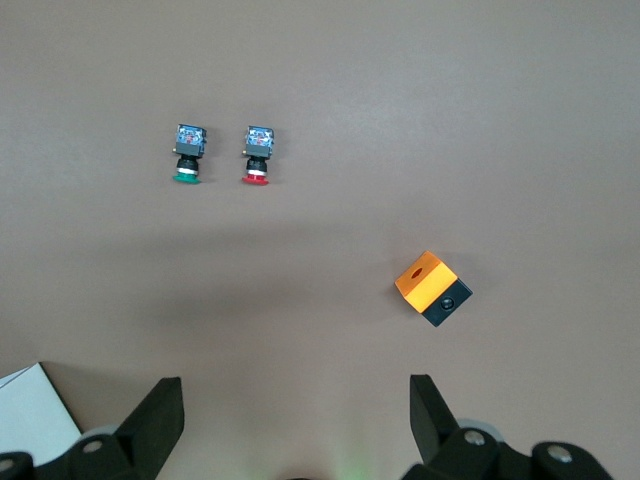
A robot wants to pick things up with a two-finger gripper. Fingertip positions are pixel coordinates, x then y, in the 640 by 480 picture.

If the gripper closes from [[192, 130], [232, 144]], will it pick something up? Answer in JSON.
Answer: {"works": false, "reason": "finger_hits_object"}

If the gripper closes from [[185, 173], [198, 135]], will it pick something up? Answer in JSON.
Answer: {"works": false, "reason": "too_narrow"}

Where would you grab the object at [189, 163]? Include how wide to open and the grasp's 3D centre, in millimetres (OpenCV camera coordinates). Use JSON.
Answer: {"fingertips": [[164, 148], [218, 162]], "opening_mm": 80, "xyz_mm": [-189, -124, 559]}

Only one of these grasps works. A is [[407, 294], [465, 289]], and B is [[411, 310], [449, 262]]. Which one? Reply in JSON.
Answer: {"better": "B", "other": "finger_hits_object"}

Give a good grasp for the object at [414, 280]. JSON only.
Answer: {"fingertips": [[414, 311], [447, 260]]}

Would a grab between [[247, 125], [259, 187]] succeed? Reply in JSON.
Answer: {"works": true}

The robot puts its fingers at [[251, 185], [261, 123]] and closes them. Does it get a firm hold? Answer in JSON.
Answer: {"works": true}

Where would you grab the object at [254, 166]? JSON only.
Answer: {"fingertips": [[238, 152], [278, 158]]}

